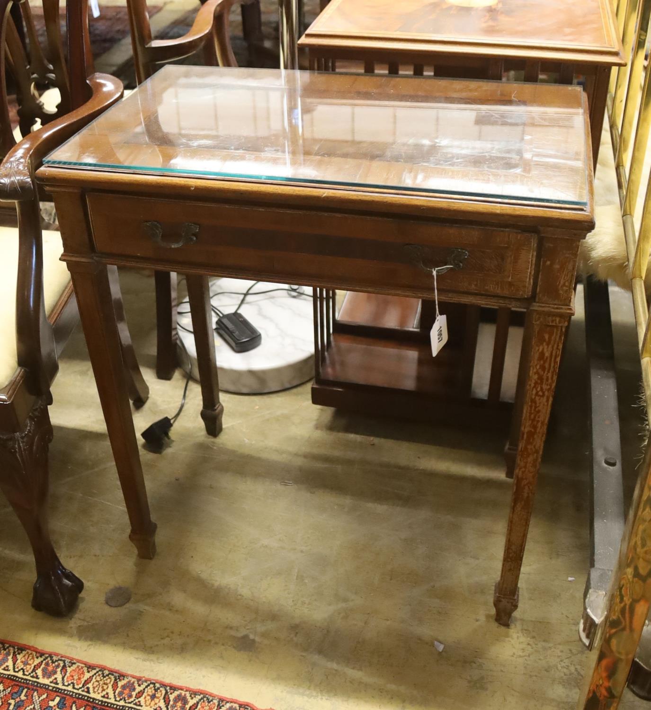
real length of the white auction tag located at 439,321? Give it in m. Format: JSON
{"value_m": 0.11}

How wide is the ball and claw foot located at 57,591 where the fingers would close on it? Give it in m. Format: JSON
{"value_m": 0.07}

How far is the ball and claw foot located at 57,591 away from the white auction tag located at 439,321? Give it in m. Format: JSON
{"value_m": 0.69}

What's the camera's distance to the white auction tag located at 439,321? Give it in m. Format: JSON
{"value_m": 1.39}

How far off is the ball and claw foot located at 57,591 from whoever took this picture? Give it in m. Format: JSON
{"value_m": 1.63}

